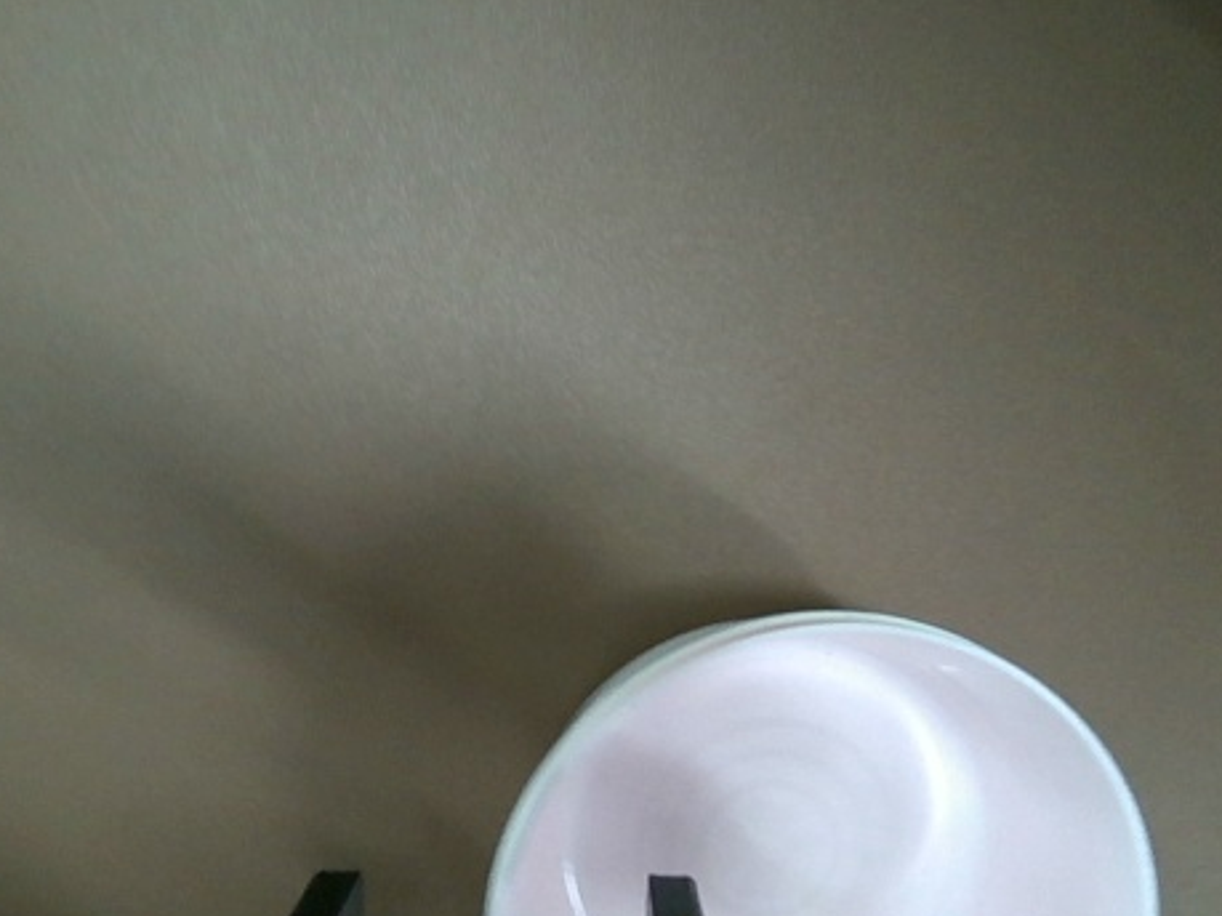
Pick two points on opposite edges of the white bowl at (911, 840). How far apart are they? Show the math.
True size ≈ 12.9 cm
Edges: (487, 910), (1149, 846)
Size in the image = sqrt((1149 - 487)^2 + (910 - 846)^2) = 665 px
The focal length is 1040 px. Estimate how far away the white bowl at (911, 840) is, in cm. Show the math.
Distance = focal length * true size / size in the image = 1040 * 12.9 / 665 = 20.2 cm
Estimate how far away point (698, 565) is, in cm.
22.2
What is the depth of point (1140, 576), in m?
0.229
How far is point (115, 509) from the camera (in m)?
0.210
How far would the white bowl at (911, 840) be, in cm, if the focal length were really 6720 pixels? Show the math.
Distance = focal length * true size / size in the image = 6720 * 12.9 / 665 = 130.4 cm
